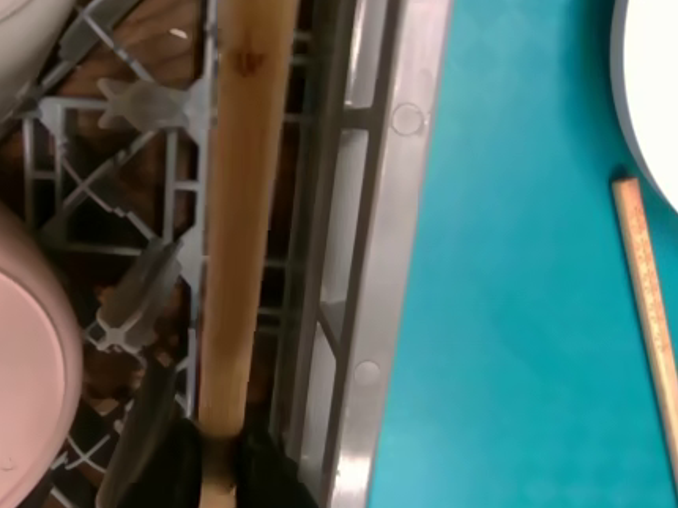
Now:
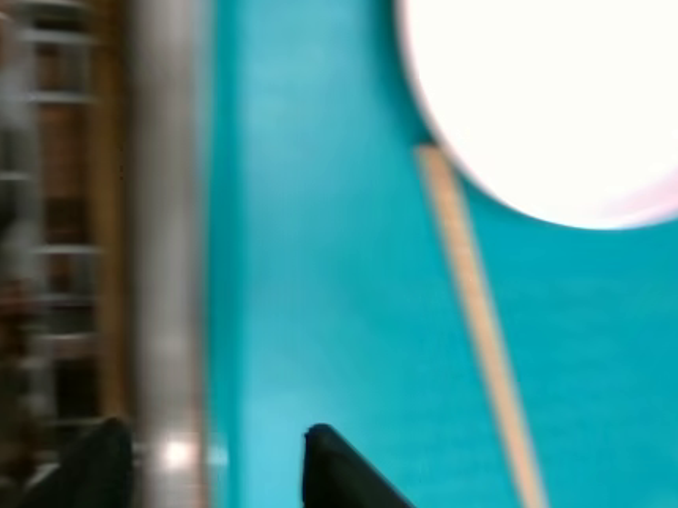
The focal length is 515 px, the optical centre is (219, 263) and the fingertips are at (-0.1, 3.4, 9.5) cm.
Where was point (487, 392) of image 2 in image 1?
[665, 458]
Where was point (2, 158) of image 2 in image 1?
[187, 170]
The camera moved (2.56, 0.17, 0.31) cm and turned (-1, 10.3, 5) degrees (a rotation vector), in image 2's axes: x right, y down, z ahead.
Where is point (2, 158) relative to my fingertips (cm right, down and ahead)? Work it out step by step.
Same point in image 1: (187, 170)
Lens distortion: small
Corrected for the turn = (187, 170) rotated by (1, -10.3, -5) degrees = (83, 165)
Parallax in x = 83 - 2 = 81 px
Pixels from centre = 83 - 219 = -136 px
Depth = (focal length · move right - pixels from centre · move ahead) / parallax = (515 · 2.56 - (-136) · 0.31) / 81 = (1318.4 - (-42.16)) / 81 = 1360.56 / 81 = 16.8 cm
Right of the camera = (x - centre x) · depth / focal length = (2 - 219) · 16.8 / 515 = -7.1 cm
Down from the camera = (y - centre y) · depth / focal length = (158 - 263) · 16.8 / 515 = -3.4 cm
From the fingertips = (right, down, depth) - fingertips = (-7.1, -3.4, 16.8) - (-0.1, 3.4, 9.5) = (-7.0, -6.8, 7.3) cm
If I closed now, would that point be between the fingertips? no
